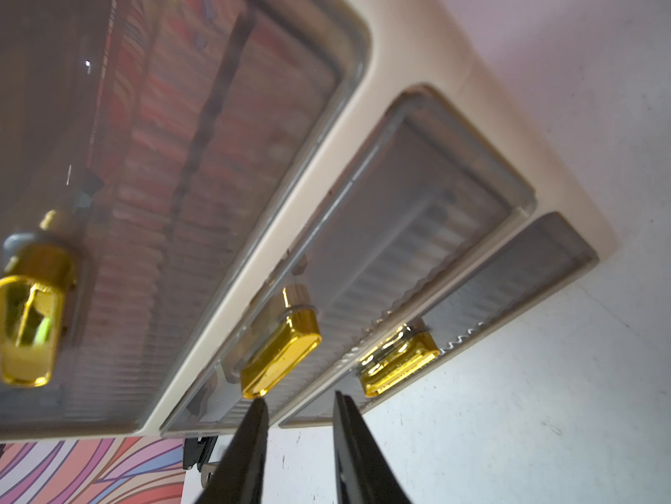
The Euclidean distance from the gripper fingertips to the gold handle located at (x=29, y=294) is 0.082 metres.
